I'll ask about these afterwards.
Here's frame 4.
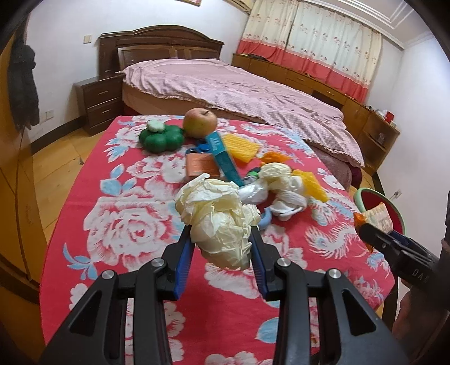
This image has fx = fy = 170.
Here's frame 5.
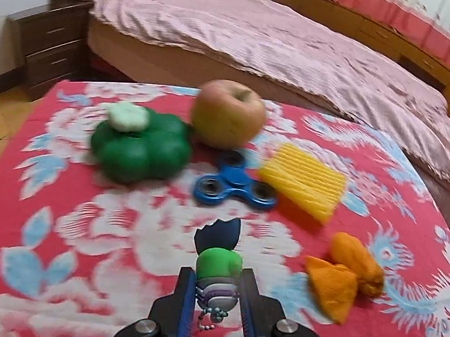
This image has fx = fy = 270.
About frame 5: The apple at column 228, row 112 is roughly 7 cm across.
